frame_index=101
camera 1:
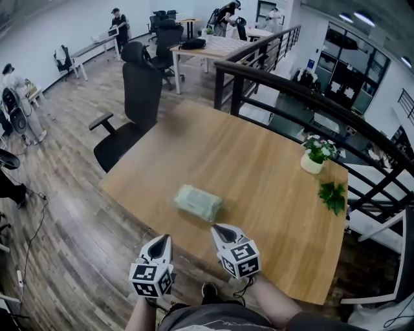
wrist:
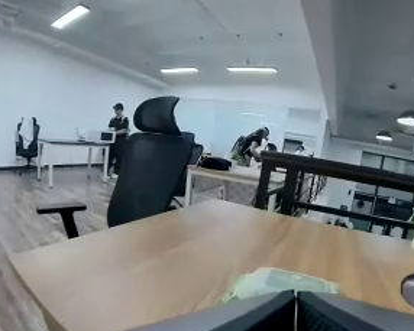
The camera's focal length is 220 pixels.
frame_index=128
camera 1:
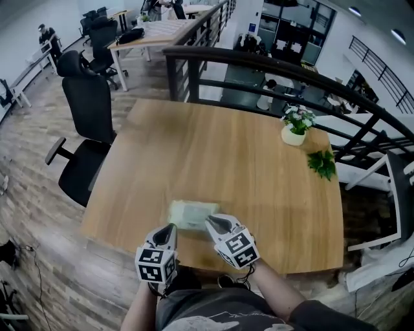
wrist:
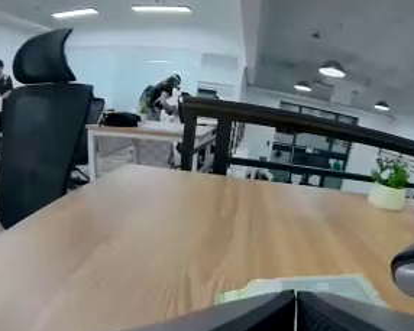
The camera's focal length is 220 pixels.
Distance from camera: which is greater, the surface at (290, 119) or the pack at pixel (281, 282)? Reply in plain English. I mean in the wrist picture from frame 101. The surface at (290, 119) is farther.
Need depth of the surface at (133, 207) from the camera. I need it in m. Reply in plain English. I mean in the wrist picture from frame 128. The depth is 0.50 m.
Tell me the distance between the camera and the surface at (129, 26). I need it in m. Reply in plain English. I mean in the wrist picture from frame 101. I'd say 5.07 m.
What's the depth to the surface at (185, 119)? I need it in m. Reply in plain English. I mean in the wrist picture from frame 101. It's about 6.59 m away.
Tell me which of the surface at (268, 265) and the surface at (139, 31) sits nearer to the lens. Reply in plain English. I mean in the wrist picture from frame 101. That's the surface at (268, 265).
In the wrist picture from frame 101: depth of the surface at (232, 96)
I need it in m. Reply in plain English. Depth: 6.17 m.
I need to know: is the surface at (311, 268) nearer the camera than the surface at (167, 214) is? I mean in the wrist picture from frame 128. yes
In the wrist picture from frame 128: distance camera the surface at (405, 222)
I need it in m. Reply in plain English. It's about 0.44 m away.
